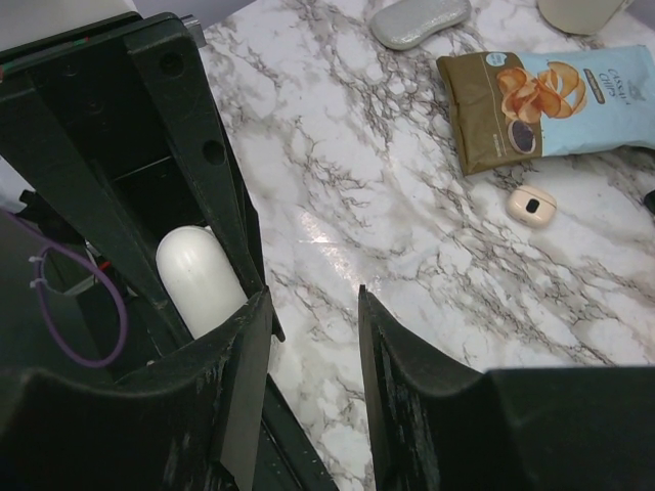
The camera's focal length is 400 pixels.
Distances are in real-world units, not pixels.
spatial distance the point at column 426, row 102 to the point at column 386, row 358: 54.3 cm
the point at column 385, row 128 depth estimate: 55.6 cm
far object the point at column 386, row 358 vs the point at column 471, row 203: The point at column 471, row 203
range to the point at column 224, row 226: 15.7 cm
